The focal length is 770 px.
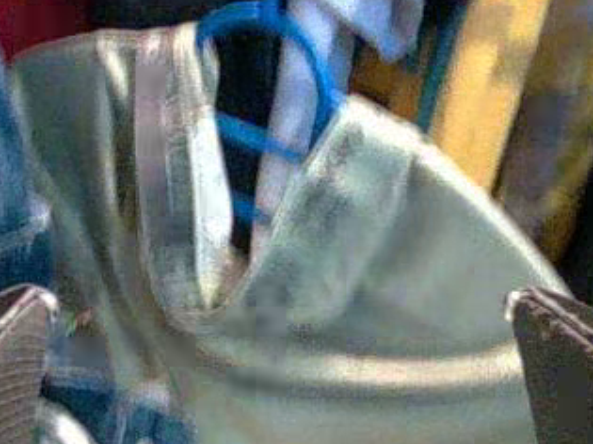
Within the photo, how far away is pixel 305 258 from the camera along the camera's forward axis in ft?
1.083

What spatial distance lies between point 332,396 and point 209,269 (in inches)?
3.16

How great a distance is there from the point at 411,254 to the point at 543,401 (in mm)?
219

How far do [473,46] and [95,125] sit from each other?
243 millimetres

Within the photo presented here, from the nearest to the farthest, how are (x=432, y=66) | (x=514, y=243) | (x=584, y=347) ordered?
(x=584, y=347) → (x=514, y=243) → (x=432, y=66)

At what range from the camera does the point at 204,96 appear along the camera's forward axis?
1.162ft

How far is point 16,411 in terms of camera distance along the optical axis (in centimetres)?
9.3

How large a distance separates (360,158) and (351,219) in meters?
0.025

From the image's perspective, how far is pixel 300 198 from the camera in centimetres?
32.2

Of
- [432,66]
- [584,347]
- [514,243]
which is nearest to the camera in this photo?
[584,347]

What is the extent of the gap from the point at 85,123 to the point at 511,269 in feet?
0.683

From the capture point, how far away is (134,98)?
1.177 ft

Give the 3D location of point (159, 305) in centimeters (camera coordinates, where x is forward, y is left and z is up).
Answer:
(36.8, 6.7, -4.1)

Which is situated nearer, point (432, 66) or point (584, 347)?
point (584, 347)

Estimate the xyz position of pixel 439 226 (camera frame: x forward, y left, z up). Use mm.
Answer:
(317, -57, -2)

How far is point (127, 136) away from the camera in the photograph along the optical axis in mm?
369

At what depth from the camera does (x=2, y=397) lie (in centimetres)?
8.8

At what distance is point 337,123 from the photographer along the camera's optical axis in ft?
1.056

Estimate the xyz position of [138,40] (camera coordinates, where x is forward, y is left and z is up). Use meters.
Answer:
(0.359, 0.075, 0.086)

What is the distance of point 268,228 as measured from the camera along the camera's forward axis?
13.14 inches

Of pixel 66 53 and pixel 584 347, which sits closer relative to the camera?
pixel 584 347

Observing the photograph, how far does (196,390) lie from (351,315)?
9.7 cm

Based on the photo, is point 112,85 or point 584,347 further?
point 112,85
